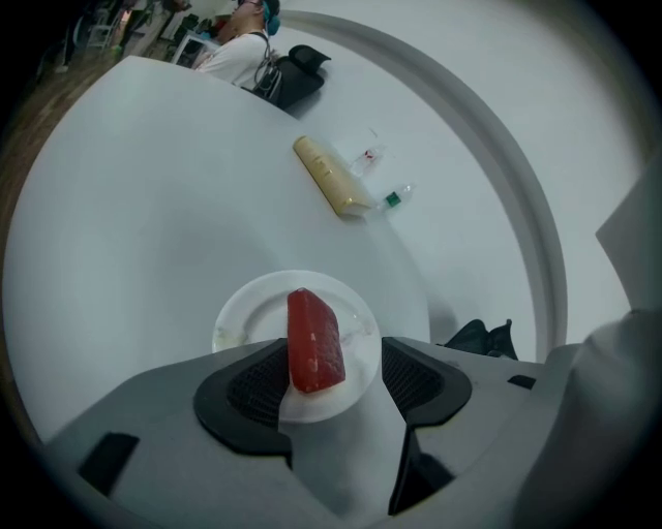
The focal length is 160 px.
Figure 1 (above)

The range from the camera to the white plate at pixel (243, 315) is 8.7 centimetres.
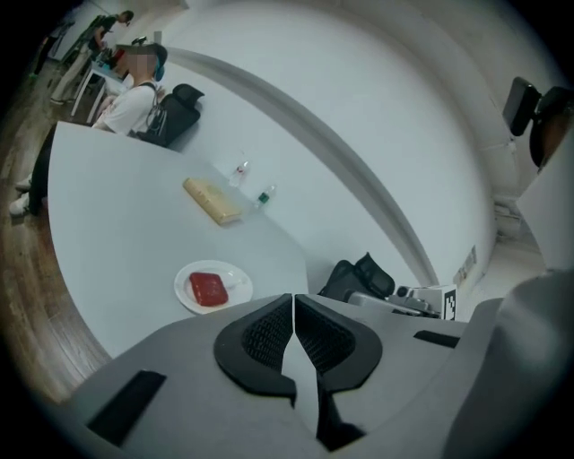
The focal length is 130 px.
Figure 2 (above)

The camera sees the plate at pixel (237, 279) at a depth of 29.5 centimetres.
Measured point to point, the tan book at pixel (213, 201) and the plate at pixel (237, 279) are 28.5 centimetres apart.
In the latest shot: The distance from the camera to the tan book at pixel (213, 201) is 42.4 centimetres.
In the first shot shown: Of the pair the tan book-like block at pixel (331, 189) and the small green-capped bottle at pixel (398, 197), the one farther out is the small green-capped bottle.
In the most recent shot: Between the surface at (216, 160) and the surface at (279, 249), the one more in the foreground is the surface at (279, 249).
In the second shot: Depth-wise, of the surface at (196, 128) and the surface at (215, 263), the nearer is the surface at (215, 263).
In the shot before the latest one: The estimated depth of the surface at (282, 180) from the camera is 22.2 centimetres.
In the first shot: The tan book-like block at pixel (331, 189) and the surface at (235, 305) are 28.4 centimetres apart.
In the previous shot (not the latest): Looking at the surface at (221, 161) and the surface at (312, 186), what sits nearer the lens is the surface at (221, 161).
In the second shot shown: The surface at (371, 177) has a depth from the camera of 82.4 centimetres.
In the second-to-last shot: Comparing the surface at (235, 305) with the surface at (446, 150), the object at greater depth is the surface at (446, 150).
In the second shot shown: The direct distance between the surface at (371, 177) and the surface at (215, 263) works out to 100.9 centimetres.
